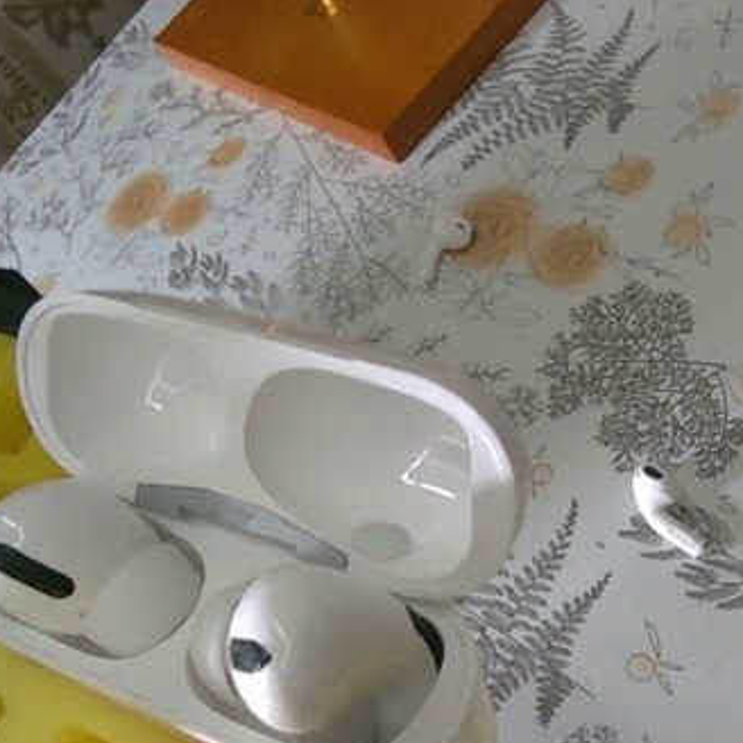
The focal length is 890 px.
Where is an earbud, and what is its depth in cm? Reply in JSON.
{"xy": [66, 560], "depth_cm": 8.5}
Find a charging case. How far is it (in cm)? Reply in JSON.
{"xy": [383, 454], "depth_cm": 8.3}
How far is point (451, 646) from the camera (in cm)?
8.2
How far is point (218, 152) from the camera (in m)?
0.45
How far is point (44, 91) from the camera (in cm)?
61.1
